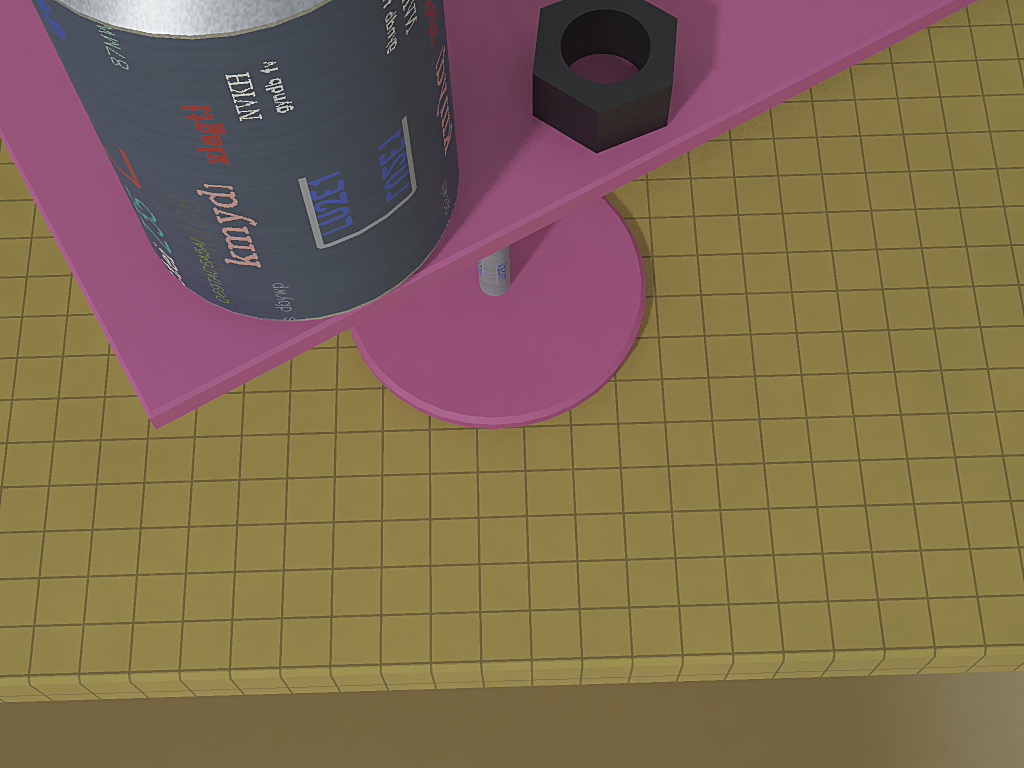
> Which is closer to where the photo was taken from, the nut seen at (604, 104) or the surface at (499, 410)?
the nut seen at (604, 104)
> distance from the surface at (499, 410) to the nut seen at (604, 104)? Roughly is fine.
~21 cm
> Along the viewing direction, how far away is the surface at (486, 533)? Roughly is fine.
~52 cm
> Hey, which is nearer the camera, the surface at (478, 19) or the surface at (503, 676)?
the surface at (478, 19)
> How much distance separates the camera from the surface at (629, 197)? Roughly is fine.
~58 cm
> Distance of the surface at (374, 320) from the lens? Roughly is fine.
~55 cm
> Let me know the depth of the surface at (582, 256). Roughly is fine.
~56 cm
